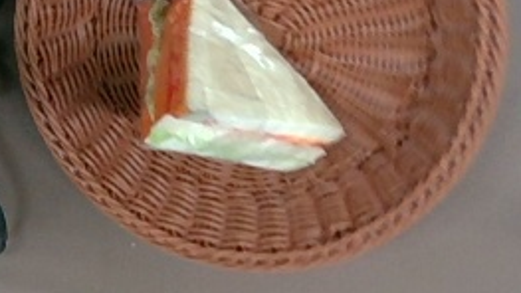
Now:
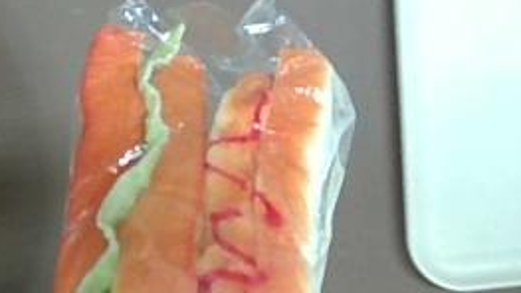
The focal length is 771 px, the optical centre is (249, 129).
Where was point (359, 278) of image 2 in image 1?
out of view
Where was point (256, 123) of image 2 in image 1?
out of view
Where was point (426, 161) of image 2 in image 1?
out of view
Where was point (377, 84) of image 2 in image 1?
out of view
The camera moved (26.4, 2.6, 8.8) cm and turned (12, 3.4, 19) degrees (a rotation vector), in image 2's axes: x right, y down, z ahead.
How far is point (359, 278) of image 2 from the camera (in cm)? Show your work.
Match in image 1: out of view, so can't triangulate
Depth by eye ~ 44.9 cm
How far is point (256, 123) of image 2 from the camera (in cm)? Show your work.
Match in image 1: out of view, so can't triangulate
Depth by eye ~ 12.6 cm
